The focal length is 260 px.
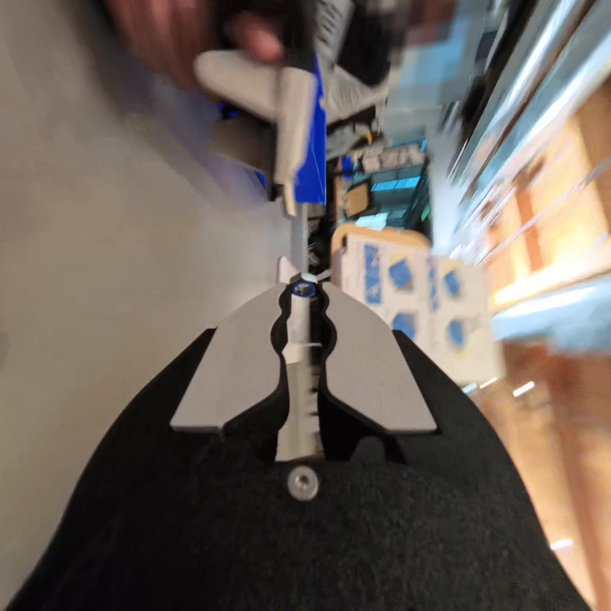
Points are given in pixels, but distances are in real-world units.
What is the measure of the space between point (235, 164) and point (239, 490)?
1.293ft

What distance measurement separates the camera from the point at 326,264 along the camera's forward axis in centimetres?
237.6

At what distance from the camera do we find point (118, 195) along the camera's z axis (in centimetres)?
17.9

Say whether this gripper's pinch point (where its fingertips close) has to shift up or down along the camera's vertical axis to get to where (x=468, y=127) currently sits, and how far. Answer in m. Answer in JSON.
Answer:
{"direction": "up", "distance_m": 3.397}

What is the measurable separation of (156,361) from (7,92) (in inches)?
6.74

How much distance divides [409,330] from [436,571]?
0.497 meters

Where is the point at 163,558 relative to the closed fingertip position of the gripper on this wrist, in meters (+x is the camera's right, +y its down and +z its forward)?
(-0.022, 0.049, -0.103)

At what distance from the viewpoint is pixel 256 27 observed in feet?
0.427

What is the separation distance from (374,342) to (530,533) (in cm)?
5.4

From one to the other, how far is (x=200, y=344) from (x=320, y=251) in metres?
2.396

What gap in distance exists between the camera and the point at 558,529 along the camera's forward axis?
11.153 feet

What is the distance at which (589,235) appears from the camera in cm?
281.6

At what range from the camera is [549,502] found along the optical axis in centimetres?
351.4

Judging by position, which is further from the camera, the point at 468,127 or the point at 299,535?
the point at 468,127

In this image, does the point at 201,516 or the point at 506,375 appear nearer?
the point at 201,516

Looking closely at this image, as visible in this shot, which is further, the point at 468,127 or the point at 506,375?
the point at 468,127

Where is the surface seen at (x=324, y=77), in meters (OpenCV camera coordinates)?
(0.081, -0.988, 1.112)

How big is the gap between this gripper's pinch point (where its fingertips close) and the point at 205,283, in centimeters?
17.0

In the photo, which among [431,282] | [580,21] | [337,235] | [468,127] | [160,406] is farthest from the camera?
[468,127]

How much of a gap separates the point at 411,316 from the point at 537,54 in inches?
164.70

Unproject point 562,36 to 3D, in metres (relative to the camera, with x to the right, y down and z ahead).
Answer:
(2.577, -2.695, 2.568)

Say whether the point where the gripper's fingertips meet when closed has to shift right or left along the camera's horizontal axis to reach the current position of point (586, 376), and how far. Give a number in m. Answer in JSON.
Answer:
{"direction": "right", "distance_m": 3.094}

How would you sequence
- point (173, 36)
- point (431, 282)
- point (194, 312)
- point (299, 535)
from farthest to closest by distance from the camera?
1. point (431, 282)
2. point (194, 312)
3. point (173, 36)
4. point (299, 535)

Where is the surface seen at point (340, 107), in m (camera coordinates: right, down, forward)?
(0.170, -0.969, 1.252)

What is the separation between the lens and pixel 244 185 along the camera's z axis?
0.378 metres

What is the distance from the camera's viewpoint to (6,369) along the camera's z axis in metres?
0.120

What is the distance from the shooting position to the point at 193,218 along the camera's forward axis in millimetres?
260
